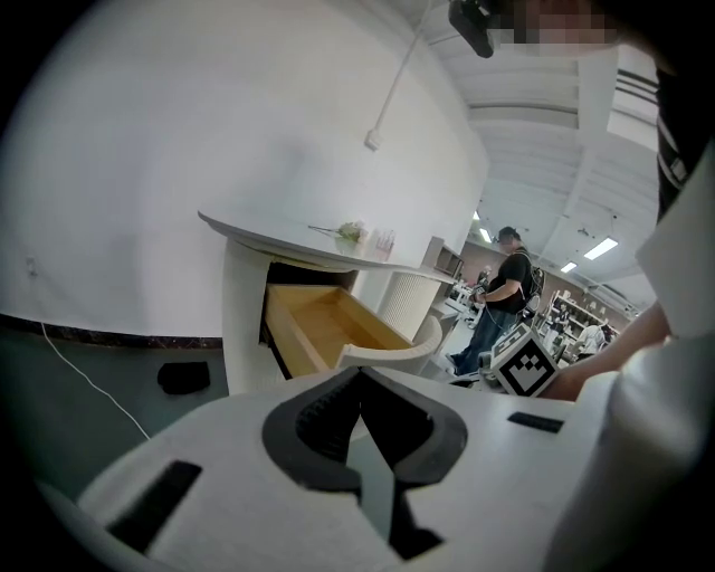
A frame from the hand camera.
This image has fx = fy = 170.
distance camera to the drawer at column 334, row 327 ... 0.47 meters.
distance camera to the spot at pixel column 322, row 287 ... 0.47 meters.
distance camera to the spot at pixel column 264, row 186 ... 0.61 meters.
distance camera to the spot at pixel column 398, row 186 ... 1.05 meters.
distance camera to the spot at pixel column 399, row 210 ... 1.15 meters.
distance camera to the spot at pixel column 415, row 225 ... 1.33 meters.
